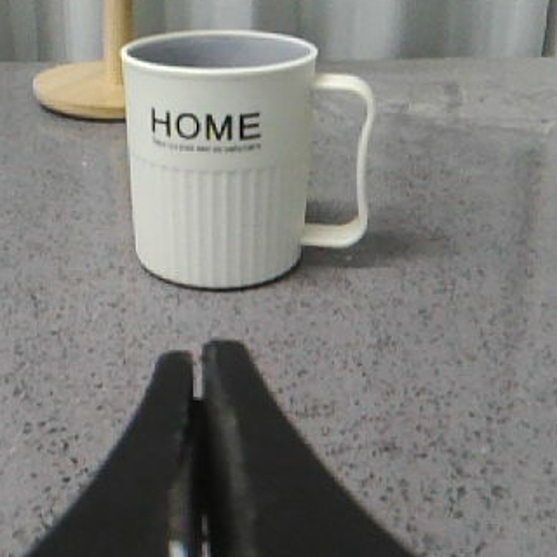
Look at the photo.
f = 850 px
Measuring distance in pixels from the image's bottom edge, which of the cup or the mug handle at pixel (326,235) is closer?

the mug handle

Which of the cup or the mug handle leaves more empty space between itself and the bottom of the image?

the cup

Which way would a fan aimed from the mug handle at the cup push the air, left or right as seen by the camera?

left

